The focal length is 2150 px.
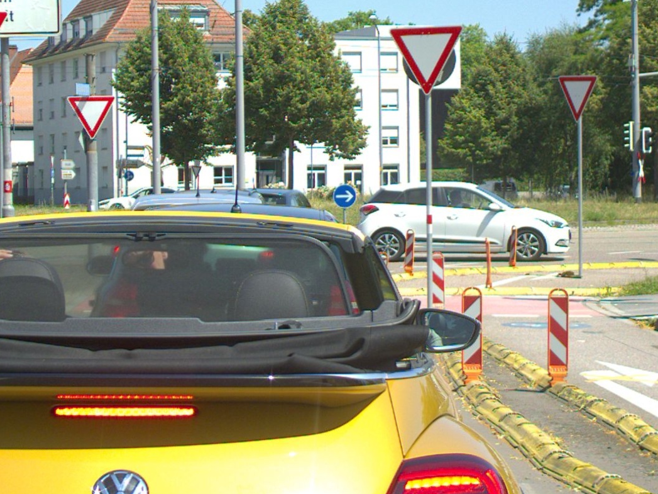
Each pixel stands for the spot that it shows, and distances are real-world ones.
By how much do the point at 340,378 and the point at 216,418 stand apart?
44 cm

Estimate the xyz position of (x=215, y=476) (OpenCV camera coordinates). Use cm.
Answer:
(-23, 45, 430)

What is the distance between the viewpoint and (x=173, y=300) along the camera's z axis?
5.54 meters

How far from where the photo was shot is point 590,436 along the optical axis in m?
13.6

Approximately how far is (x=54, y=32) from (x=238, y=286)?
2206cm

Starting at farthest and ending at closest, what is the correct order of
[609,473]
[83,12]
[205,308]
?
[83,12] > [609,473] > [205,308]

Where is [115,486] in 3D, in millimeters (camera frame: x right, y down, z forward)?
(-424, 472, 4280)

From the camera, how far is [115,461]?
432cm

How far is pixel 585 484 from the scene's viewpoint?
438 inches

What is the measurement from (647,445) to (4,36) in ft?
39.2

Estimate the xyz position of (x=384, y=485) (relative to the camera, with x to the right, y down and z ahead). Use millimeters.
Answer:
(113, 478, 4369)

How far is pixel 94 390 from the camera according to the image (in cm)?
452

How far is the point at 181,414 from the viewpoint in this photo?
4310mm

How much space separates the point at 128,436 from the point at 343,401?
1.47 feet

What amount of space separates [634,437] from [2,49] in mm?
11457

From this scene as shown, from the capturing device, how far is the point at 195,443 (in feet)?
14.5

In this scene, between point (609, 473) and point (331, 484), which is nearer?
point (331, 484)

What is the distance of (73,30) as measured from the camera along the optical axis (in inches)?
1072

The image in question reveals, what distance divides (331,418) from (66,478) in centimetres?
55

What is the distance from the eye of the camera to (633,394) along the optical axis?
53.6 feet

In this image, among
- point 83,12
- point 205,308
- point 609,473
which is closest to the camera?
point 205,308

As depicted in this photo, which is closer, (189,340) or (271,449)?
(271,449)

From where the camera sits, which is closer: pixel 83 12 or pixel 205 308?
pixel 205 308
